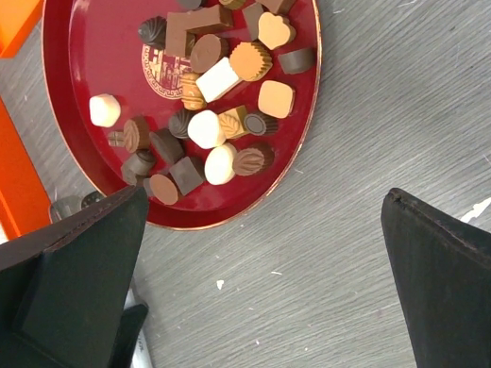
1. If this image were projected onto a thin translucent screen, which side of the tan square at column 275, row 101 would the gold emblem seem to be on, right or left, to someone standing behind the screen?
Right.
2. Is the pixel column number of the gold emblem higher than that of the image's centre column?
No.
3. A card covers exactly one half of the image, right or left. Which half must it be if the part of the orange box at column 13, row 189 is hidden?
Left.
